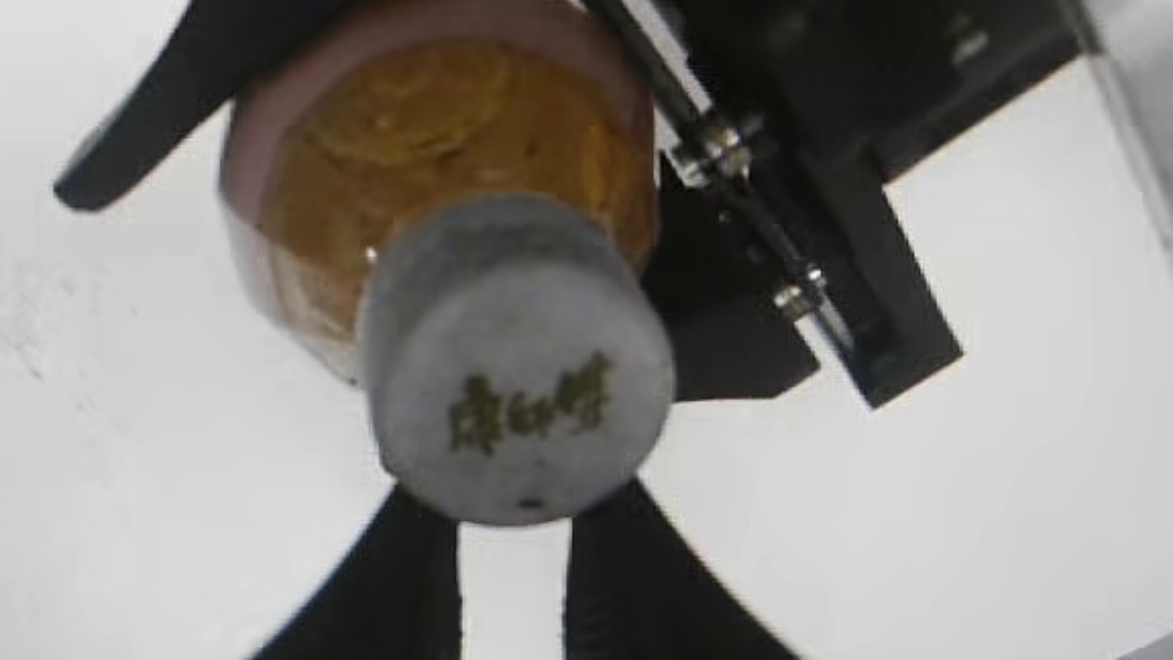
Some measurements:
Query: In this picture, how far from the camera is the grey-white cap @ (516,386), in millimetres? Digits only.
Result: 89
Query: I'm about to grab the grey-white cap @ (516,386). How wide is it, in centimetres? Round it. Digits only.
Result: 3
